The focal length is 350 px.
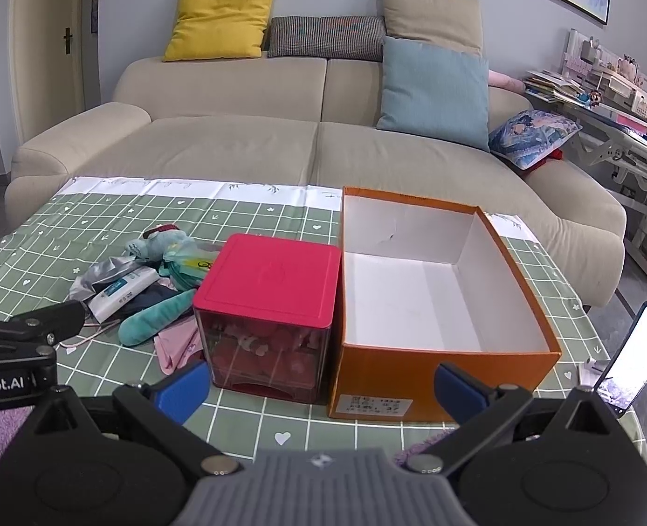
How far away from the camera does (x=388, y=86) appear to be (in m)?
1.150

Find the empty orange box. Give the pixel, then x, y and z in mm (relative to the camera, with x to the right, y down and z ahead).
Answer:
[441,303], at (164, 55, 465)

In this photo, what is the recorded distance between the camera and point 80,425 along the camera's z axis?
0.192 feet

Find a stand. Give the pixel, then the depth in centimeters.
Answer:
[589, 374], 35.9 centimeters

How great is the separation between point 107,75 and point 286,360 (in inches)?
72.85

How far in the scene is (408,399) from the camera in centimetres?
28.9

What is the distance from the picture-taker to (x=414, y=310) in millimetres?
450

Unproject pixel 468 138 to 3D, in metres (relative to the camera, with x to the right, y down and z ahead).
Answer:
(0.521, -0.456, 1.136)

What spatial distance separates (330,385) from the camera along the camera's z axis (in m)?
0.304

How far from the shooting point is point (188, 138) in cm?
96.2

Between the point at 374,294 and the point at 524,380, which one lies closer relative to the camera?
the point at 524,380

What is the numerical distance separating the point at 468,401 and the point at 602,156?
1533 mm

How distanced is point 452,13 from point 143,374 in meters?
1.572

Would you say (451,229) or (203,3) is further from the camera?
(203,3)

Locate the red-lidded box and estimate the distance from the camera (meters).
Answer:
(268, 312), 0.269 meters

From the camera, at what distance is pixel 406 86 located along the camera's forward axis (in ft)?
3.679

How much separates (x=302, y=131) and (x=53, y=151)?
0.812 metres

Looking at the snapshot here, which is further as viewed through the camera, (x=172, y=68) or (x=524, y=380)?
(x=172, y=68)

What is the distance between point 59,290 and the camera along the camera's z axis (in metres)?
0.410

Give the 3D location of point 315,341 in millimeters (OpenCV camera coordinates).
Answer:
(-6, 63, 275)
